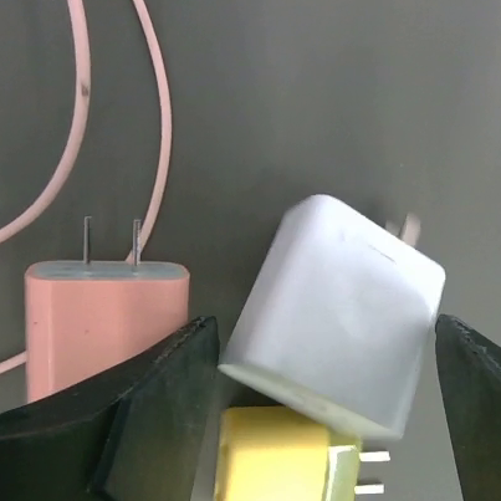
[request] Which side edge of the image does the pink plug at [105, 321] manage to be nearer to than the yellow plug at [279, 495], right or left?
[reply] left
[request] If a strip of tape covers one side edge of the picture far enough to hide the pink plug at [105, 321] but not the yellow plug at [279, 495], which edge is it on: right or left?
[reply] left
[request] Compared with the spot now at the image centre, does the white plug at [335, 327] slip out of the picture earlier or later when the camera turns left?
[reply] earlier
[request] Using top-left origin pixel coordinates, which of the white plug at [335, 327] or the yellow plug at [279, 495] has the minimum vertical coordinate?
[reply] the white plug
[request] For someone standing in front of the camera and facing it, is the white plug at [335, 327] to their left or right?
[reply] left
